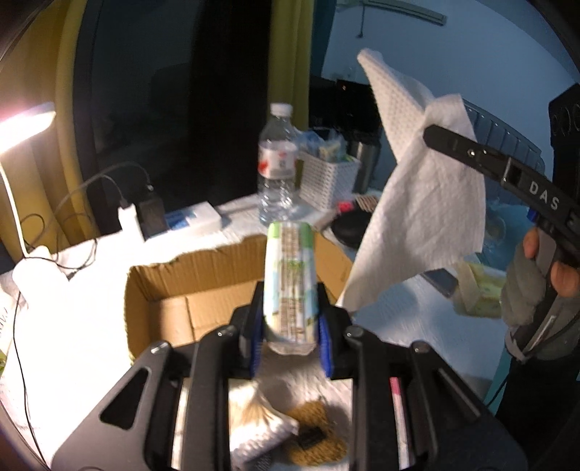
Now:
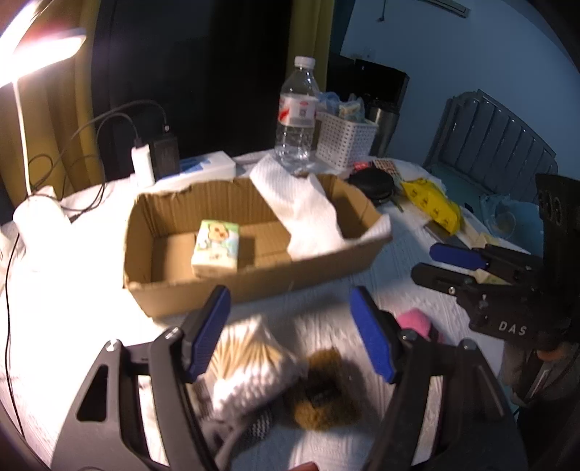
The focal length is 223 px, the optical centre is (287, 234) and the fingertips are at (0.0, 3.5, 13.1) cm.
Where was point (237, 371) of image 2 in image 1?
[238, 429]
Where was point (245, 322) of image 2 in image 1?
[242, 388]
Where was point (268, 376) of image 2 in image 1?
[264, 433]
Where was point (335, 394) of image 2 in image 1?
[321, 437]
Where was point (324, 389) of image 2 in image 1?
[312, 435]
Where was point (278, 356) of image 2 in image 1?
[272, 416]
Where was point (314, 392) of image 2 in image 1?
[303, 439]
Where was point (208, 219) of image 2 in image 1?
[196, 282]
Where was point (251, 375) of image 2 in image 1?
[249, 433]
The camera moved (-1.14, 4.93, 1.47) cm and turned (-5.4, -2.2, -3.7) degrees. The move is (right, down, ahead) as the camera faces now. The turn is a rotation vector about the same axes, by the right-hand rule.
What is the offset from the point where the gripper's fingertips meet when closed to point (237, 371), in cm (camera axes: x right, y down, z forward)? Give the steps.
Match in image 1: (238, 429)
Lens distortion: too large to triangulate
Depth: about 11.9 cm
Right of the camera: about -3.2 cm
Down from the camera: about 8.7 cm
From the fingertips = (right, down, depth) - fingertips = (-3.2, 8.7, 11.9) - (0.0, 3.5, 13.1) = (-3.2, 5.2, -1.2) cm
Between the fingers? no
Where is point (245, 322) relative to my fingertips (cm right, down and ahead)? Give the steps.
Match in image 1: (242, 388)
Lens distortion: too large to triangulate
Depth: about 16.1 cm
Right of the camera: about -3.3 cm
Down from the camera: about 6.9 cm
From the fingertips = (right, down, depth) - fingertips = (-3.3, 6.9, 16.1) - (0.0, 3.5, 13.1) = (-3.3, 3.4, 3.0) cm
Between the fingers? no
